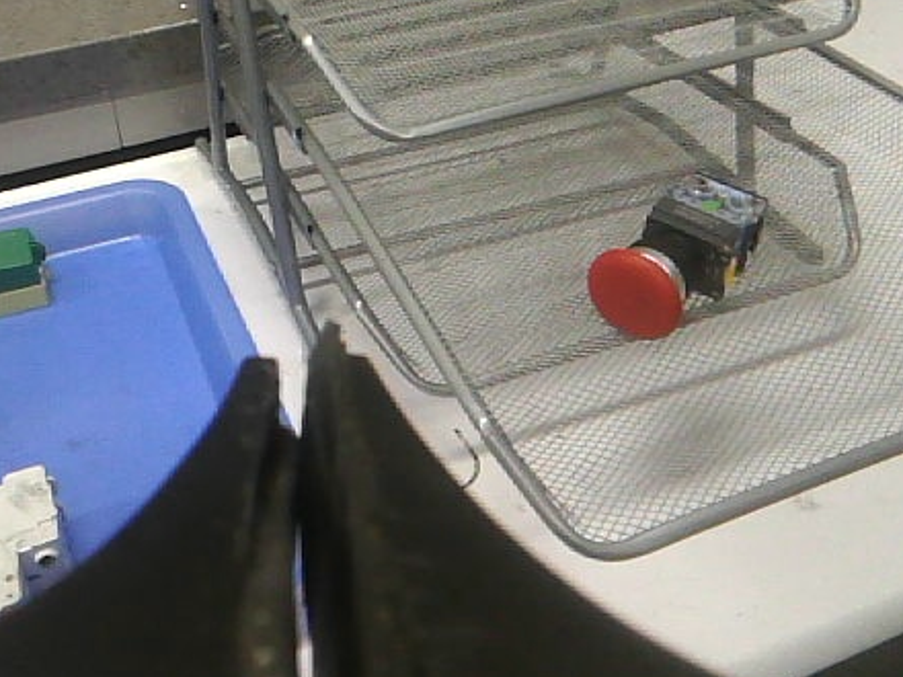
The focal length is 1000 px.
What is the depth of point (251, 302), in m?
0.568
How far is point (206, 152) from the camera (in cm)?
70.9
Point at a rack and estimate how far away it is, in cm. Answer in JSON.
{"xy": [493, 27], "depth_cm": 48.3}
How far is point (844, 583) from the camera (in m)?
0.388
